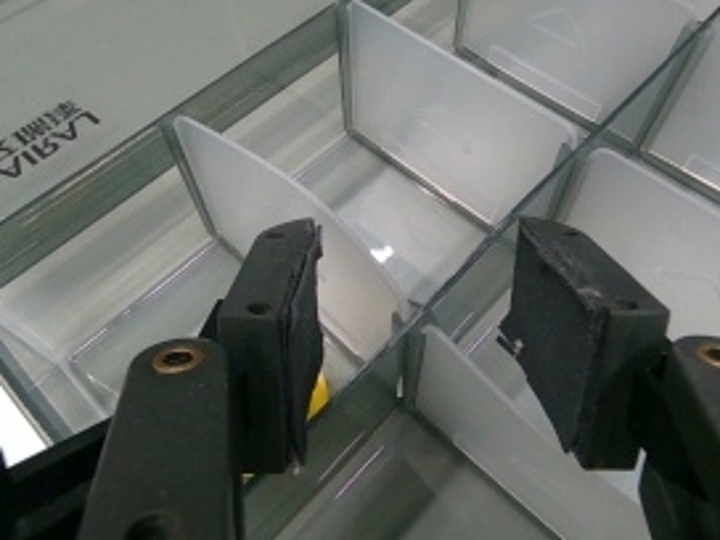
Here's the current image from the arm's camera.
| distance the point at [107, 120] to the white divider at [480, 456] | 0.141m |
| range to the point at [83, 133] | 0.170m |
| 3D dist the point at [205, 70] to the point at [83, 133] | 0.041m |
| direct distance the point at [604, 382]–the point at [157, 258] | 0.114m |
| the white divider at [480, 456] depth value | 0.111m |
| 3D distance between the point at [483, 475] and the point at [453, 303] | 0.039m |
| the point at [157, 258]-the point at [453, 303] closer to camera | the point at [453, 303] |
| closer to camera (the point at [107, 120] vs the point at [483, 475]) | the point at [483, 475] |
